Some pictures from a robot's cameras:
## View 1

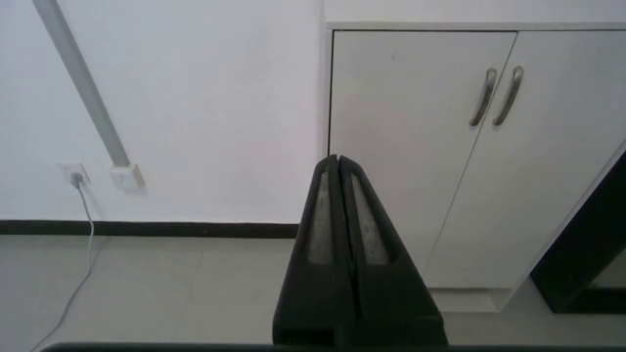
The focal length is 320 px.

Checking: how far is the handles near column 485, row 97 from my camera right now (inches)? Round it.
Around 17 inches.

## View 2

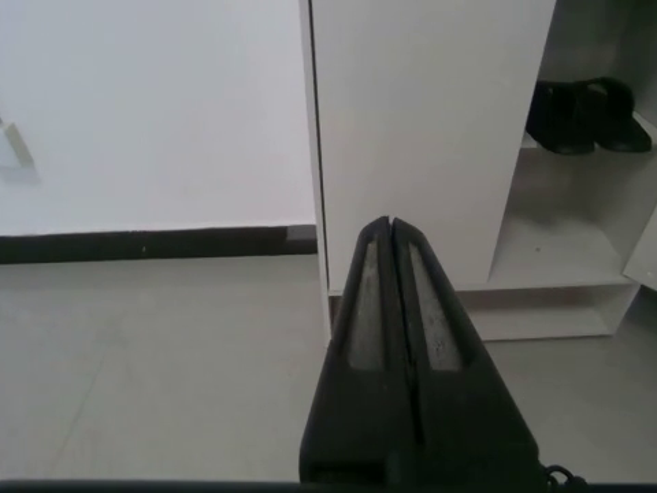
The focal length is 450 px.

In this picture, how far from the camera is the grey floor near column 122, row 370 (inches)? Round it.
Estimated at 28 inches.

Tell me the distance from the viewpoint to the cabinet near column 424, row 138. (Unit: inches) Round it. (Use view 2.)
That's 19 inches.

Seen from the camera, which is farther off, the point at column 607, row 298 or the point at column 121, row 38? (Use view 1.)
The point at column 607, row 298, it's more distant.

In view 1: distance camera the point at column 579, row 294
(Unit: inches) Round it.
It's roughly 30 inches from the lens.

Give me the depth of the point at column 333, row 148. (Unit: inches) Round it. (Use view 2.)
Depth: 19 inches.

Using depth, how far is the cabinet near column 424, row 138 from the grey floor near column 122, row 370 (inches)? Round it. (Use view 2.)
It comes to 23 inches.

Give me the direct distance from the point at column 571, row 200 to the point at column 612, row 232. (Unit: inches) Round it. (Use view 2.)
It's about 4 inches.

